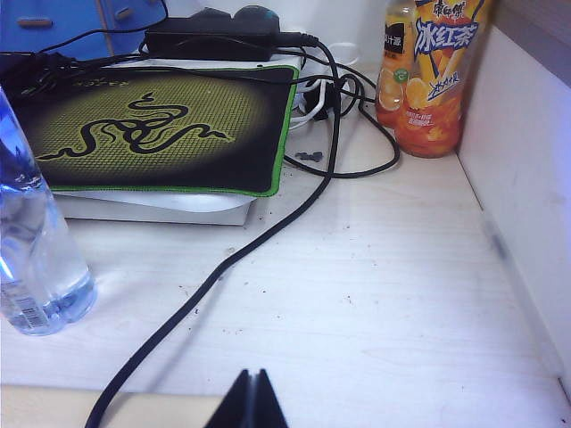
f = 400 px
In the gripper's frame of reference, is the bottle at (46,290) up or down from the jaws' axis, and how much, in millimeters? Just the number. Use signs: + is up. -85
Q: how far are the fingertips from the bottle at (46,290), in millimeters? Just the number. 202
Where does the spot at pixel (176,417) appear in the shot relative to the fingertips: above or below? below
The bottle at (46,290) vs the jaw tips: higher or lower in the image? higher
